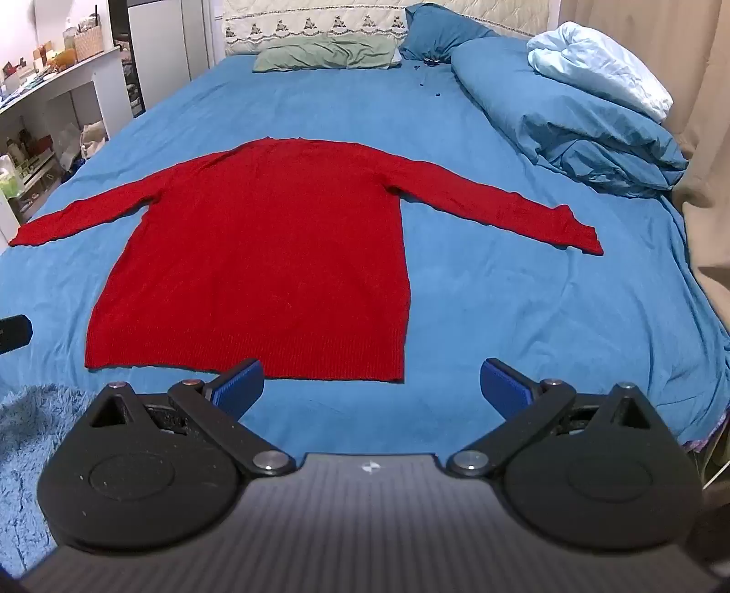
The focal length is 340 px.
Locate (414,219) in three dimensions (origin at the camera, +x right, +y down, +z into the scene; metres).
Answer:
(0.070, -0.102, 0.516)

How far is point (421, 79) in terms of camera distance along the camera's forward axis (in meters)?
1.134

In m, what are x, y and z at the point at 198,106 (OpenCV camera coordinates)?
(-0.585, -0.611, 0.931)

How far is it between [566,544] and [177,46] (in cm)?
205.6

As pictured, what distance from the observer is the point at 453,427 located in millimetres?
297

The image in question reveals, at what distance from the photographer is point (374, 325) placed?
37.5cm

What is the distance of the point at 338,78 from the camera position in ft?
3.647

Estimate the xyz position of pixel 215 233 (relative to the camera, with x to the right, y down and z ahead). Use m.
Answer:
(-0.233, -0.078, 0.471)

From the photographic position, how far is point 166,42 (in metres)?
1.135

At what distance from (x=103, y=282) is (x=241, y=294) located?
0.813 ft

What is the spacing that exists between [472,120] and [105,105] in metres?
1.282

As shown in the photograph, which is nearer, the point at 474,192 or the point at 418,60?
the point at 474,192

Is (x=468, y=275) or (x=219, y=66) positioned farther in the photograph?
(x=219, y=66)

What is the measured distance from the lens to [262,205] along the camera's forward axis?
52.2cm

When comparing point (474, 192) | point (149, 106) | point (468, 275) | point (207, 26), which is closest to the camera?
point (468, 275)

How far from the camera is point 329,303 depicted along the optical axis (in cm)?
39.3

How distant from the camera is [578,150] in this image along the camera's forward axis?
2.011 feet

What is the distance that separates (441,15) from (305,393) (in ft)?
5.716

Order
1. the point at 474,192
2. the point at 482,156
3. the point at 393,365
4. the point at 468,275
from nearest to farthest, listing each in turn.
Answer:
the point at 393,365 < the point at 468,275 < the point at 474,192 < the point at 482,156

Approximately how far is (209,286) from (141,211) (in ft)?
0.940

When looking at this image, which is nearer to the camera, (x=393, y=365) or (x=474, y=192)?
(x=393, y=365)

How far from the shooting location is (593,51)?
0.518 metres

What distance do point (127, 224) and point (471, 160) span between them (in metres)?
0.692
